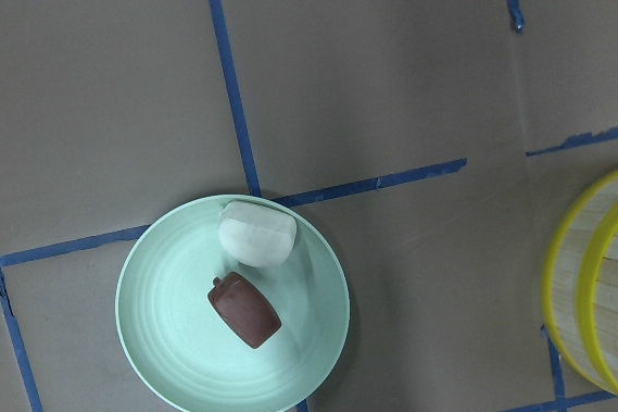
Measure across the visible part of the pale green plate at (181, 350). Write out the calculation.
Real span ≈ 19.9 cm
Opposite edges: (116, 308), (349, 308)
Span in the image = 349 − 116 = 233 px
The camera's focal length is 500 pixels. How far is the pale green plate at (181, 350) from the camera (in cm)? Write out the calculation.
Distance = focal length × real span ÷ span in the image = 500 × 19.9 ÷ 233 = 42.7 cm
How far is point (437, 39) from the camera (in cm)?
42.6
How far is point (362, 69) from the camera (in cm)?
42.9
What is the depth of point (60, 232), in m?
0.444
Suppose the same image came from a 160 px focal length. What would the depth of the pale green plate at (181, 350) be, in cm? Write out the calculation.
Distance = focal length × real span ÷ span in the image = 160 × 19.9 ÷ 233 = 13.7 cm
